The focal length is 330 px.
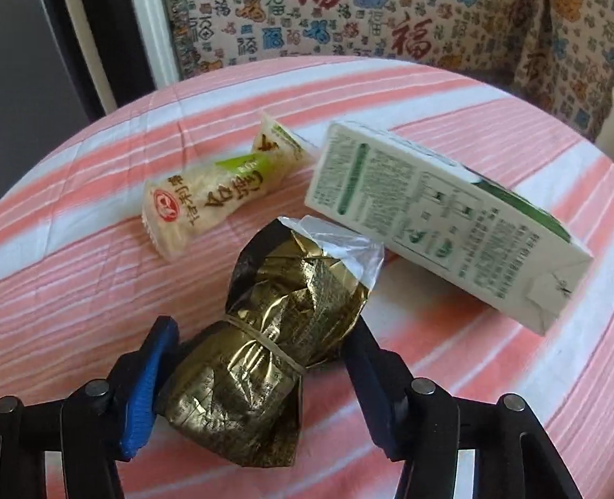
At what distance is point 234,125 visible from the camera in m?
0.21

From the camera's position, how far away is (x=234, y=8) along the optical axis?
54.2cm

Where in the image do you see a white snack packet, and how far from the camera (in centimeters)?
(207, 200), 14.1 centimeters

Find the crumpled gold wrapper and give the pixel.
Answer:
(277, 343)

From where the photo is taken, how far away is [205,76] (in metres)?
0.26

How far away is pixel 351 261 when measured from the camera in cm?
9.7

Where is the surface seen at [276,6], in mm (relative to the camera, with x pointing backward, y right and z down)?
(-556, -44, -502)

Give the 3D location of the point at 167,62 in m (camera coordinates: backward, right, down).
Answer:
(-0.583, -0.285, -0.403)

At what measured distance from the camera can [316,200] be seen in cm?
12.7

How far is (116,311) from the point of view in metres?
0.12

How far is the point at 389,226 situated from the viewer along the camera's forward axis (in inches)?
4.54

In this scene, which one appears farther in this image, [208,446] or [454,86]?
[454,86]

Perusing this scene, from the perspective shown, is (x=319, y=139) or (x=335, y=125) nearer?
(x=335, y=125)

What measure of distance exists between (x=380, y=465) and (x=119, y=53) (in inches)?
29.75

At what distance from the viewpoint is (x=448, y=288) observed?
14.3cm

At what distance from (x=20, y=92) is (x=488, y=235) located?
0.89 meters

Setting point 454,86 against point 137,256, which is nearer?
point 137,256

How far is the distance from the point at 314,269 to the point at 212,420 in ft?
0.16

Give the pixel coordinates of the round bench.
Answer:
(47,258)

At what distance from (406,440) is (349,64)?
11.90 inches

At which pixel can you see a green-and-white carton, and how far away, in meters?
(448, 215), 0.105 meters
